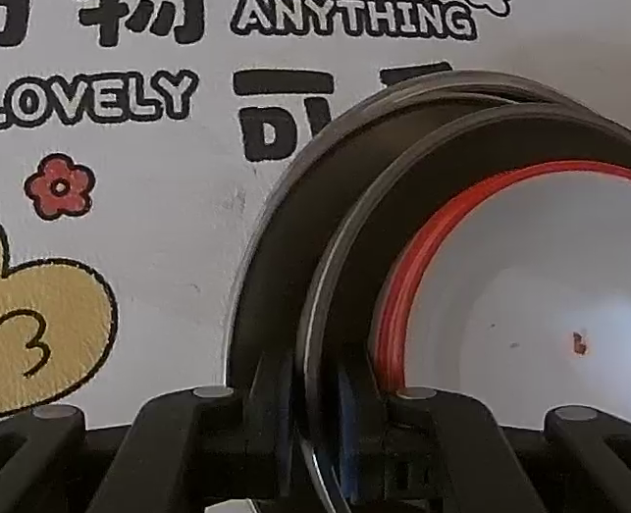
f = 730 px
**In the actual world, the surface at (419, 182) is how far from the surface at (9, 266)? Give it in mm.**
116

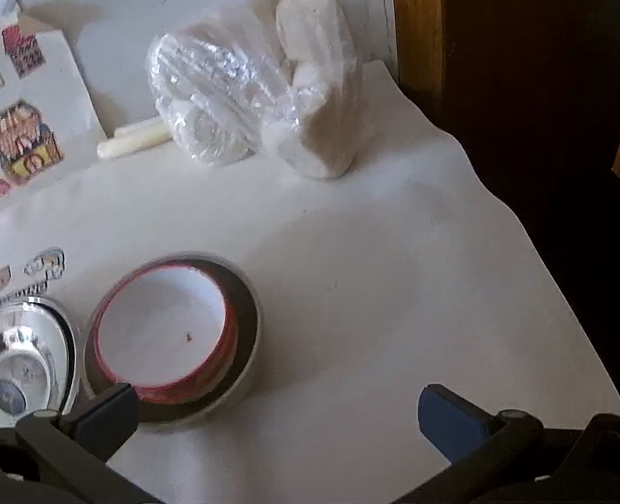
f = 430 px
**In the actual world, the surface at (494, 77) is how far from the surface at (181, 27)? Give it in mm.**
328

